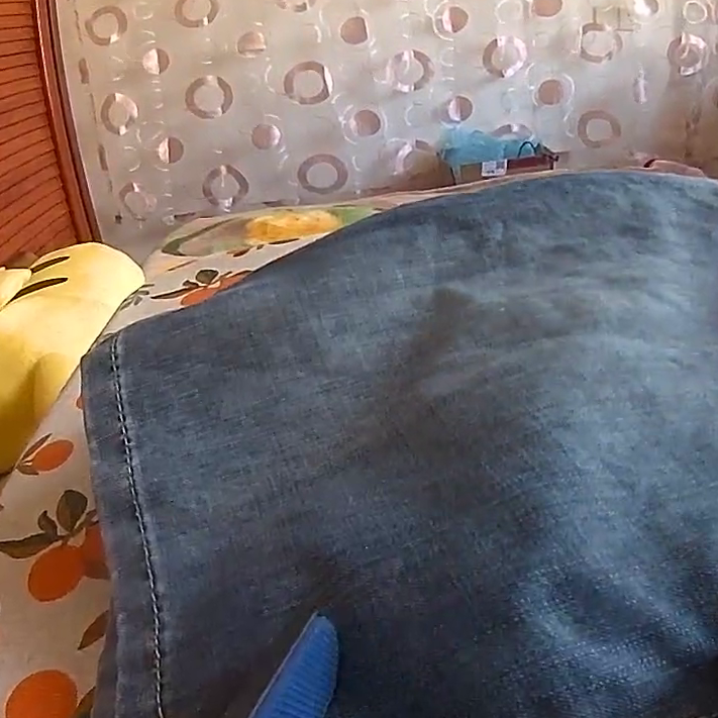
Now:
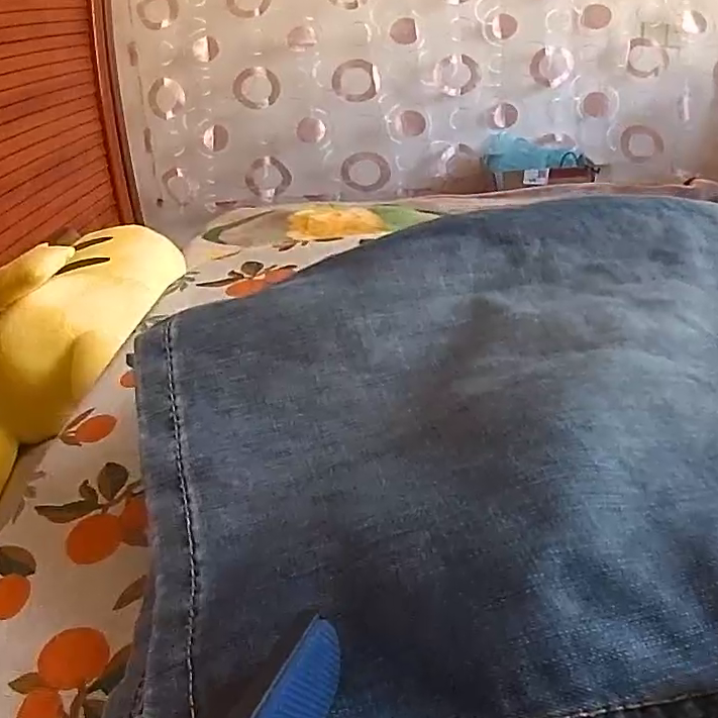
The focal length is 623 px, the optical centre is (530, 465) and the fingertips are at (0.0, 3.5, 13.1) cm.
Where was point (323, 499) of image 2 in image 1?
[287, 520]
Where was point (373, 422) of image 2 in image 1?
[334, 432]
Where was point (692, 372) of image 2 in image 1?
[671, 354]
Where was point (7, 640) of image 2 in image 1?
out of view
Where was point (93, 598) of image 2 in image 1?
[58, 637]
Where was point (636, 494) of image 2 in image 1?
[624, 497]
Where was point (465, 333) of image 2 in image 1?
[428, 328]
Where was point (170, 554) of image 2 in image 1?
[130, 589]
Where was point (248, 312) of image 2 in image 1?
[196, 321]
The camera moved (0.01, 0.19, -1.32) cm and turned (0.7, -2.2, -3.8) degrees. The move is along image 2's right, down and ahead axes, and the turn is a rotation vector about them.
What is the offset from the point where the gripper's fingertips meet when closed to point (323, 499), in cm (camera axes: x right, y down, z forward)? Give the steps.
In image 1: (287, 520)
Lens distortion: too large to triangulate
Estimated depth ≈ 14.9 cm
Right of the camera = (x - centre x) * depth / focal length = (323 - 530) * 14.9 / 623 = -5.0 cm
Down from the camera = (y - centre y) * depth / focal length = (499 - 465) * 14.9 / 623 = 0.8 cm
From the fingertips = (right, down, depth) - fingertips = (-5.0, 0.8, 14.9) - (0.0, 3.5, 13.1) = (-5.0, -2.7, 1.8) cm
Between the fingers? no
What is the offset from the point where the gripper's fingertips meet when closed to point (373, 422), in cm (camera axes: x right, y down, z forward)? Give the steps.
In image 1: (334, 432)
Lens distortion: too large to triangulate
Estimated depth ≈ 16.9 cm
Right of the camera = (x - centre x) * depth / focal length = (373 - 530) * 16.9 / 623 = -4.3 cm
Down from the camera = (y - centre y) * depth / focal length = (422 - 465) * 16.9 / 623 = -1.2 cm
From the fingertips = (right, down, depth) - fingertips = (-4.3, -1.2, 16.9) - (0.0, 3.5, 13.1) = (-4.3, -4.7, 3.8) cm
Between the fingers? no
